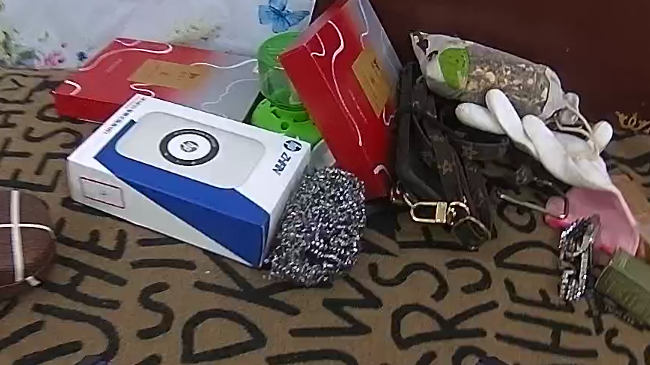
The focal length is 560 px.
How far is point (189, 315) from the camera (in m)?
0.261
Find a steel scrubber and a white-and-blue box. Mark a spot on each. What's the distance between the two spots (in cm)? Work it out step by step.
Steel scrubber: pixel (318, 236), depth ≈ 27.6 cm
White-and-blue box: pixel (186, 183), depth ≈ 28.0 cm
Gap in the image plane ≈ 7.1 cm
Depth gap = 28.0 − 27.6 = 0.4 cm
Straight-line distance = √(gap in the image plane² + depth gap²) = √(7.1² + 0.4²) = 7.1 cm
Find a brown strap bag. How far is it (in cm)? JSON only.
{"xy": [438, 168], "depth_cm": 31.6}
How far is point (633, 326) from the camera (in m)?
0.287
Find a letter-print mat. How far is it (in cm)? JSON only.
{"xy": [299, 356], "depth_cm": 25.4}
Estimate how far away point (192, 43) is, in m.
0.420
